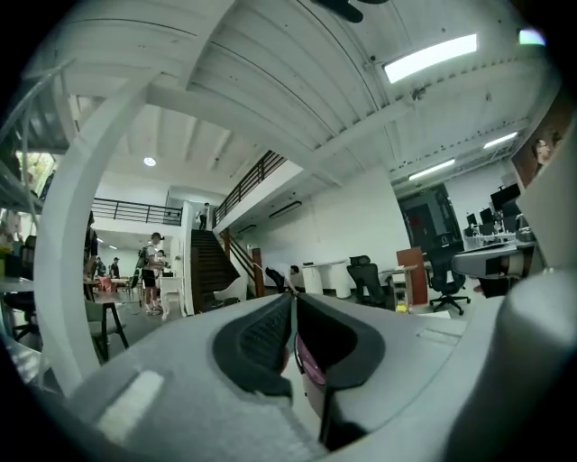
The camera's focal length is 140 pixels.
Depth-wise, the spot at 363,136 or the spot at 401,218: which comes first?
the spot at 363,136
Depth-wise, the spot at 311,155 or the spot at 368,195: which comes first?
the spot at 311,155
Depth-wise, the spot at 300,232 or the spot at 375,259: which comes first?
the spot at 375,259
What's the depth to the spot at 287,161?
approximately 2.47 m
